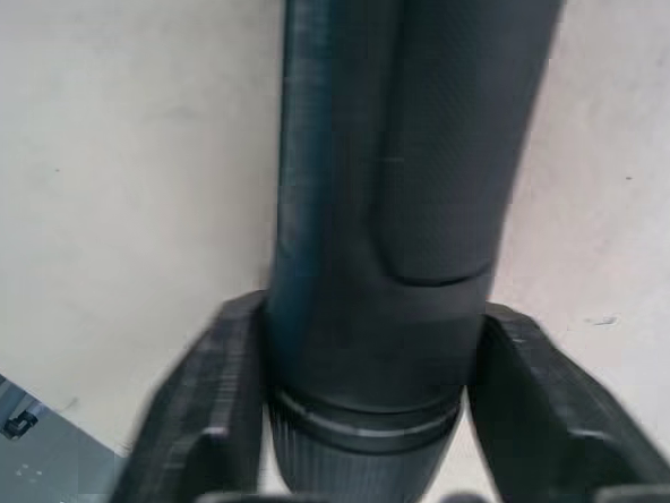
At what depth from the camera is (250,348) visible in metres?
0.073

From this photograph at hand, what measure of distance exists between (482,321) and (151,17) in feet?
0.268

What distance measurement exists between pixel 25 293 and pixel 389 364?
0.095 m

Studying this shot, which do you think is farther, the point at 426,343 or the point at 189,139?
the point at 189,139

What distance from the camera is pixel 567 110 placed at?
0.269ft

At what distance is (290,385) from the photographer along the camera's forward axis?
7.3 cm

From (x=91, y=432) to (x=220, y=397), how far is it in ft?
0.317

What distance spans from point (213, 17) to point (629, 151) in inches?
3.23

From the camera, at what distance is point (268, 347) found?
77mm

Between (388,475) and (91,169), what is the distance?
0.277ft

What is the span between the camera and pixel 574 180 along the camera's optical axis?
0.089 m

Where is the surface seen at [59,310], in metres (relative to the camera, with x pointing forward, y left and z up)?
(0.110, 0.069, -0.015)

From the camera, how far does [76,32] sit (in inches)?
3.20

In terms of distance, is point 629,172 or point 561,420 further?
point 629,172

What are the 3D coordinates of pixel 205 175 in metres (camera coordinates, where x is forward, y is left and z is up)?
(0.093, 0.027, 0.016)

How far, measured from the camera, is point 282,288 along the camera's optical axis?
70 mm

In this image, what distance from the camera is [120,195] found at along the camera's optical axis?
0.096 meters

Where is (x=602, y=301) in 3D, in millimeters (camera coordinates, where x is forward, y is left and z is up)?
(103, -62, -12)

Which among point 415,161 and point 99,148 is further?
point 99,148

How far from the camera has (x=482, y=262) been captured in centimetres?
6.5

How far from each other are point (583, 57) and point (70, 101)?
3.80 inches
